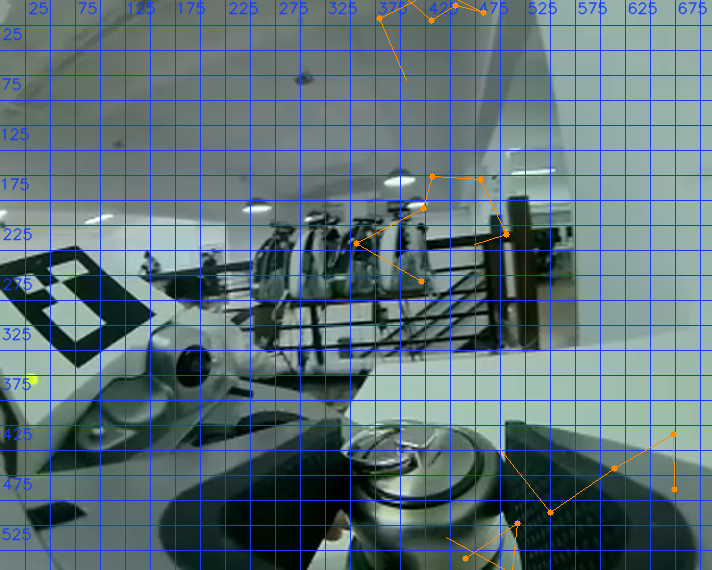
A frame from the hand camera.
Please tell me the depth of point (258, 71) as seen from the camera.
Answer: about 3.12m
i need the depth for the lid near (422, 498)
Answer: about 0.08m
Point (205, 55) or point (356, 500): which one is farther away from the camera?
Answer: point (205, 55)
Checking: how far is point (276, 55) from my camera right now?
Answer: about 2.93m
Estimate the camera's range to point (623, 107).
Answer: about 0.49m
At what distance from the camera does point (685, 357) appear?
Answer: about 0.30m
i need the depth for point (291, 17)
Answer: about 2.49m
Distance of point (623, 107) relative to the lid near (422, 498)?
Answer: about 0.85m
